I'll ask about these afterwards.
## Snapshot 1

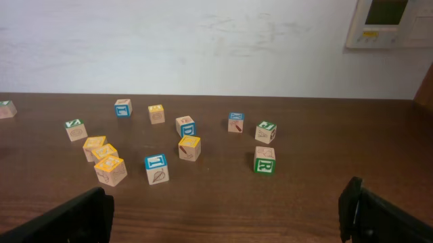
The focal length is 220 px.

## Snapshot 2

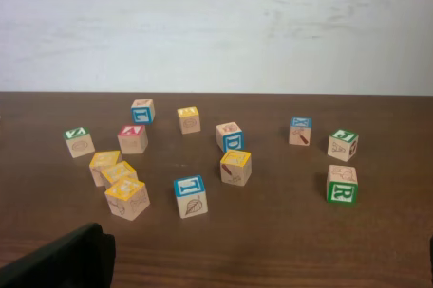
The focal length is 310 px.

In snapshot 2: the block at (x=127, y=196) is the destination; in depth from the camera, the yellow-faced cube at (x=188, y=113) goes closer
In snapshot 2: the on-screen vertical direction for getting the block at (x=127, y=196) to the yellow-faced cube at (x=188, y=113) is up
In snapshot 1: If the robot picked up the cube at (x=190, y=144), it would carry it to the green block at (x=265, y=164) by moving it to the right in the frame.
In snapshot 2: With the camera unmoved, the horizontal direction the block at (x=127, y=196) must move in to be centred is right.
